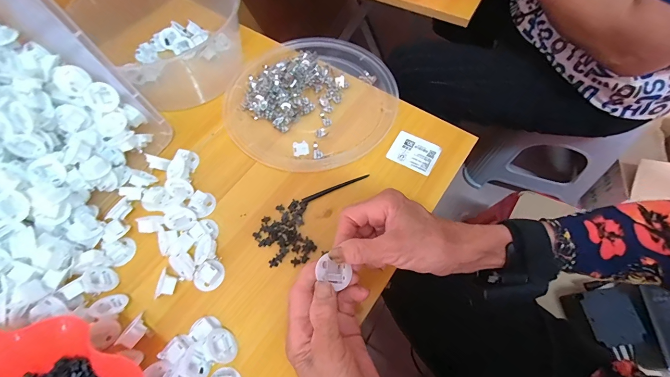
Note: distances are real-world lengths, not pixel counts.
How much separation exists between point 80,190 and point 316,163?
0.265m

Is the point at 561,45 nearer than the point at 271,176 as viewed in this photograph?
No

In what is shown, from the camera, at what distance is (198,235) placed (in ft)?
1.137

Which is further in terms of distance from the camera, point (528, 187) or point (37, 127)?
point (528, 187)

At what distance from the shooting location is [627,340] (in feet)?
1.428

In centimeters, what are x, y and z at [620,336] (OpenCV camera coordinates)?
(39.8, 20.6, 43.8)

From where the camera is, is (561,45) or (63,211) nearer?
(63,211)

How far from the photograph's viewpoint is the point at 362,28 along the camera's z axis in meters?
0.816

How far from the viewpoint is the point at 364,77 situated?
461mm

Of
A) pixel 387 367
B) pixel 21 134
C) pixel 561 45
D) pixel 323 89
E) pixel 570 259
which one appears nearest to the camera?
pixel 570 259

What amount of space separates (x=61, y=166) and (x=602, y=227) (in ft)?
1.717

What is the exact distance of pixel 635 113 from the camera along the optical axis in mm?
503

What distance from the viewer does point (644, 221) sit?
24.9cm

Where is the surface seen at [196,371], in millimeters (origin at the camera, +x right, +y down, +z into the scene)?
(-127, 168, 288)

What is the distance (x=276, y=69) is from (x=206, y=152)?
0.160 metres

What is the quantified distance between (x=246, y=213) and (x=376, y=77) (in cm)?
26.5

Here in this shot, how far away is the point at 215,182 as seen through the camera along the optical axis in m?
0.392

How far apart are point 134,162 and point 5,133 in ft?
0.387

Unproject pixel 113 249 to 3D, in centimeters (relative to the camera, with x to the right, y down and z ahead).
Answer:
(-23.9, 6.6, 33.9)

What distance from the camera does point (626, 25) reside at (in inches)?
15.03

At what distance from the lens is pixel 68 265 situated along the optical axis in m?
0.318

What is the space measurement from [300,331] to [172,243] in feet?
0.579

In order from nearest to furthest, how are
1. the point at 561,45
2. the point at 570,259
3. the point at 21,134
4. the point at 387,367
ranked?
1. the point at 570,259
2. the point at 21,134
3. the point at 561,45
4. the point at 387,367
